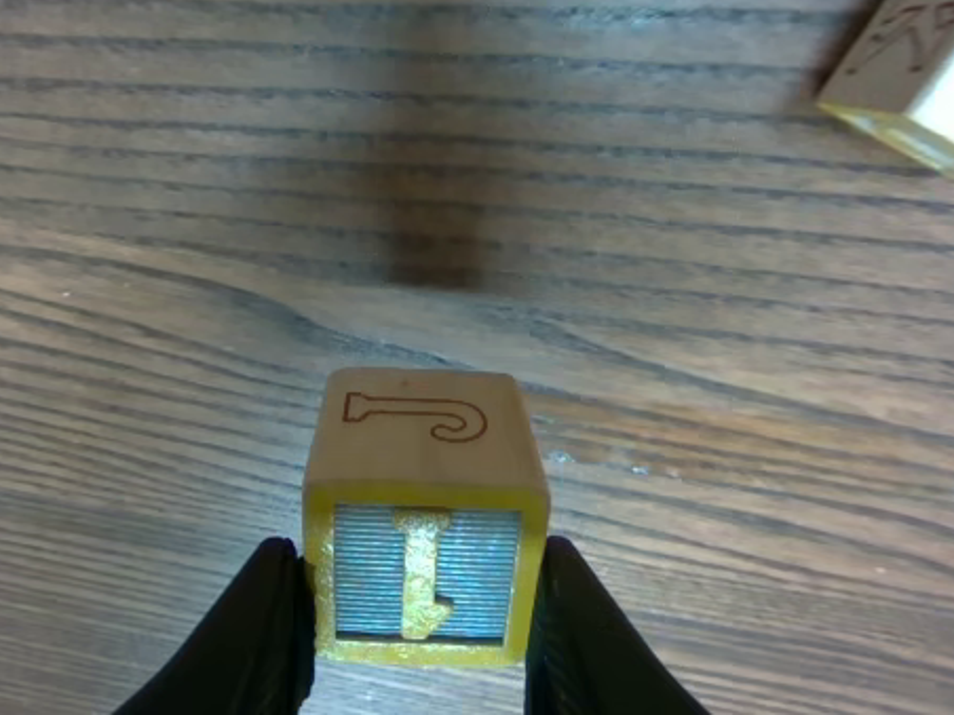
breadth of the ball-marked cube located at (425, 475) ... 1.2 inches
depth reading for the ball-marked cube located at (425, 475) ... 3.3 inches
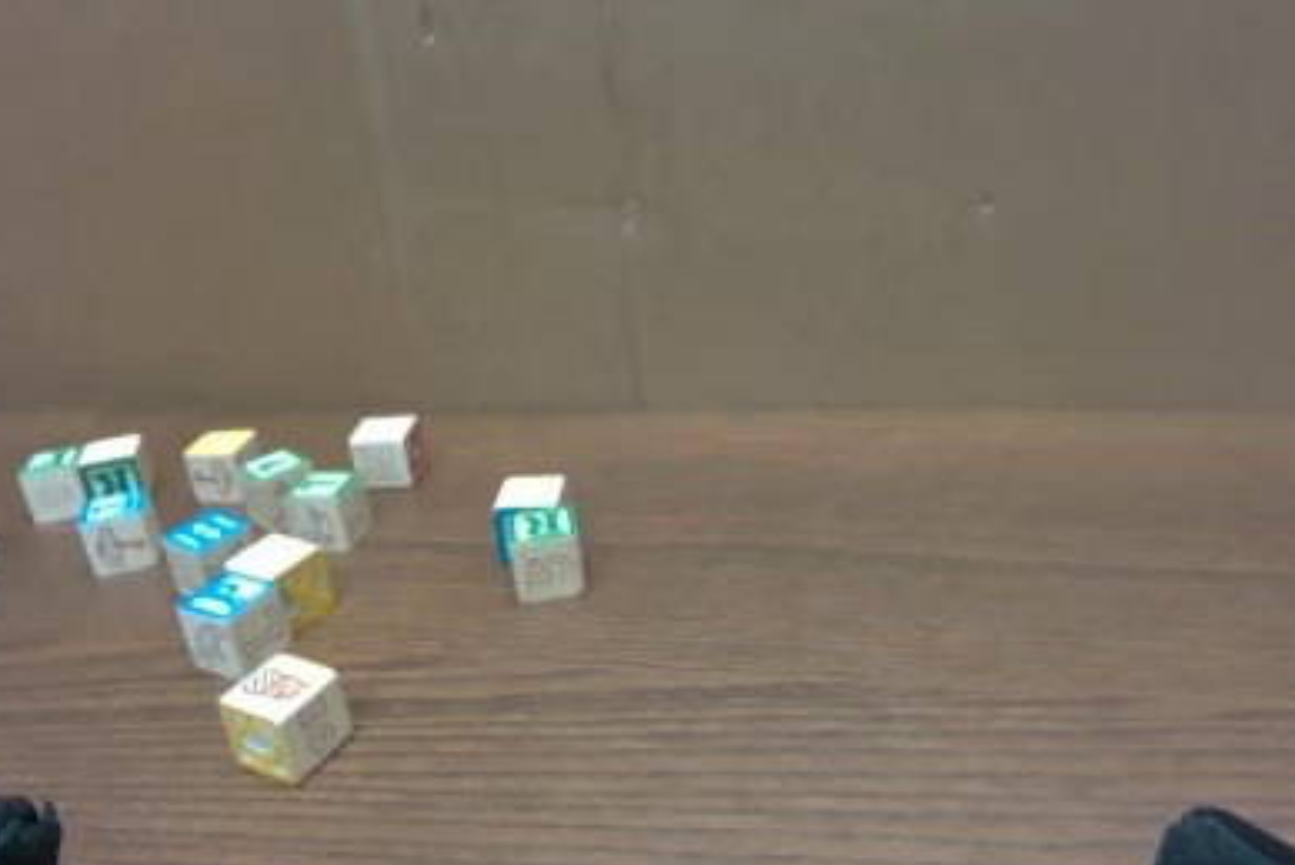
depth reading for the ball-marked cube located at (288, 713) ... 14.7 inches
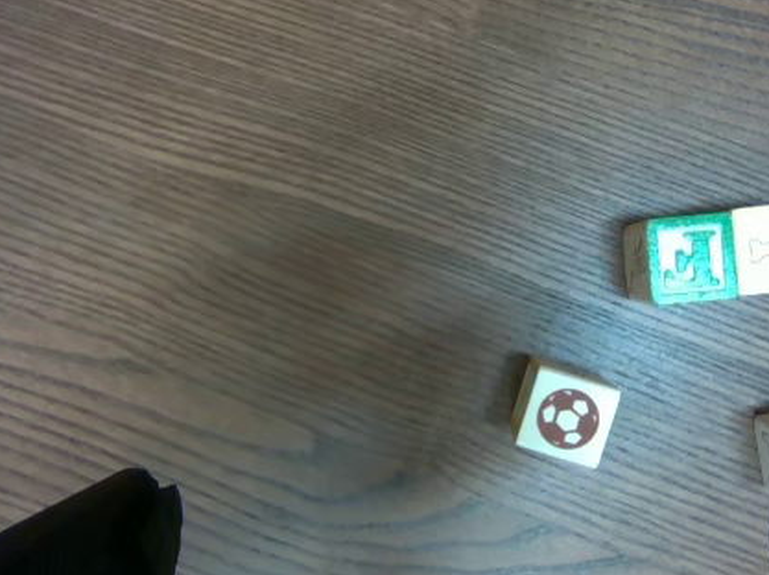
depth reading for the ball-marked cube located at (565, 411) ... 8.3 inches
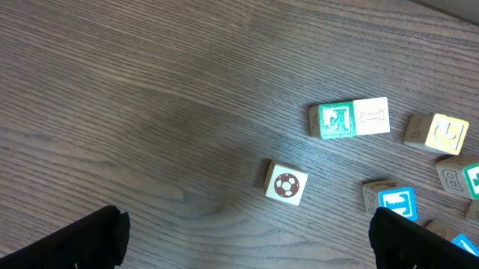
depth reading for the ball-marked cube located at (285, 182) ... 8.3 inches
